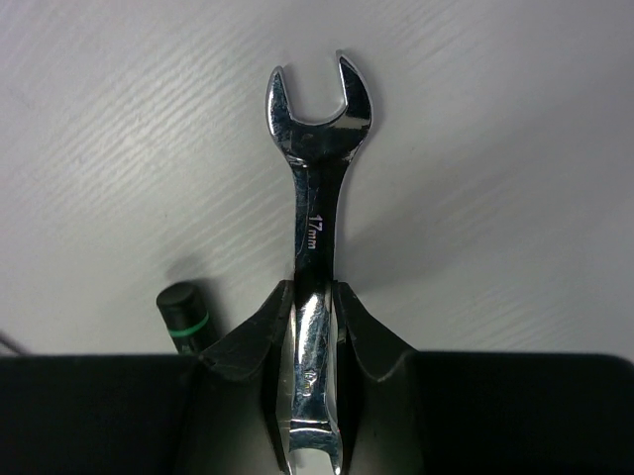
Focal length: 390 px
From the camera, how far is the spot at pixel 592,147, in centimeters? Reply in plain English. The depth of the spot at pixel 592,147 is 12.1 centimeters.
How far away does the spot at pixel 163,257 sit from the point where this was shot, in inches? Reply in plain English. The camera sees the spot at pixel 163,257 at a depth of 6.0 inches.
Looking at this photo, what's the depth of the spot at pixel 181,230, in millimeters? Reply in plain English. Looking through the camera, the spot at pixel 181,230 is about 146 millimeters away.
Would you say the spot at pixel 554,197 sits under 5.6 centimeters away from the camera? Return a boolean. False
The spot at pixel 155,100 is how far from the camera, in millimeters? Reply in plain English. The spot at pixel 155,100 has a depth from the camera of 130 millimeters.
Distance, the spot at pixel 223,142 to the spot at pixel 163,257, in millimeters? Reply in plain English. A string stretched from the spot at pixel 223,142 to the spot at pixel 163,257 would measure 52 millimeters.
